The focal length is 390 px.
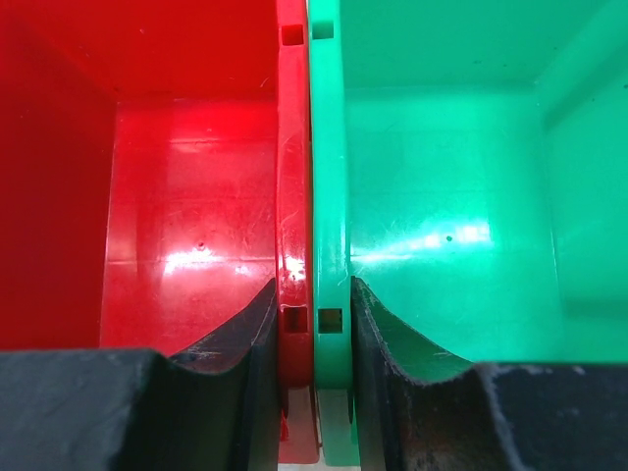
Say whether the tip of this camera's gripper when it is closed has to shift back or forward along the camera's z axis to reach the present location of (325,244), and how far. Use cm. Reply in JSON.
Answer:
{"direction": "back", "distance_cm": 4.0}

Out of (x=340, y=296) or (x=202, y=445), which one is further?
(x=340, y=296)

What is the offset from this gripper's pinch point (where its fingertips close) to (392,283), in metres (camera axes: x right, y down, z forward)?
(0.035, 0.002, 0.036)

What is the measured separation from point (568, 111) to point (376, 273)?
0.359 ft

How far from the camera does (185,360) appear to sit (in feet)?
0.232

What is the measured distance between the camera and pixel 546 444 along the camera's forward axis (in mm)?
29

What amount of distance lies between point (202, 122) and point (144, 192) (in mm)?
47

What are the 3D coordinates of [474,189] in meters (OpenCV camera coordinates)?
(0.075, -0.025, 0.188)

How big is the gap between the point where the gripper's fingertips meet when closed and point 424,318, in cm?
6.2

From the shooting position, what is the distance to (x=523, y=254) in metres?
0.181

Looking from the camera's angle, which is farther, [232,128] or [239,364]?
[232,128]

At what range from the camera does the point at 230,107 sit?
20.0cm

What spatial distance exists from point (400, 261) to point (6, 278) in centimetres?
16.2

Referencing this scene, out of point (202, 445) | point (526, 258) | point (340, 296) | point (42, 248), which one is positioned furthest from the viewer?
point (526, 258)

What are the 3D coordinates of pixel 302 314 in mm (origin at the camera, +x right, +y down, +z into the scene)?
(-5, 20, 105)

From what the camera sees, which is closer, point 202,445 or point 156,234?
point 202,445

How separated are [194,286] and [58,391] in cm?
16.2

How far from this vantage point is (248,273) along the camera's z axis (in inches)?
7.42

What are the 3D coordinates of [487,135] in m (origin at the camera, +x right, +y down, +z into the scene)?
(0.082, -0.052, 0.190)

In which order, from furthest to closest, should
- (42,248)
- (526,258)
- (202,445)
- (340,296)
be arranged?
(526,258) → (42,248) → (340,296) → (202,445)

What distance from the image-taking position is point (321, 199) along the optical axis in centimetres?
11.3

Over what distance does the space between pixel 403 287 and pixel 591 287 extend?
7.7cm

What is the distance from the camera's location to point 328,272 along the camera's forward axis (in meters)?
0.108

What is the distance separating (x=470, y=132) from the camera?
0.627ft

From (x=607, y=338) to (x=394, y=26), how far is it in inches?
5.84

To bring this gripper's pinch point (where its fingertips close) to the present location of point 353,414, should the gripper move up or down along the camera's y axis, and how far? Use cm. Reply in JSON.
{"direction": "down", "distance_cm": 3.1}

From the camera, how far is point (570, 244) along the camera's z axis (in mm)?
168
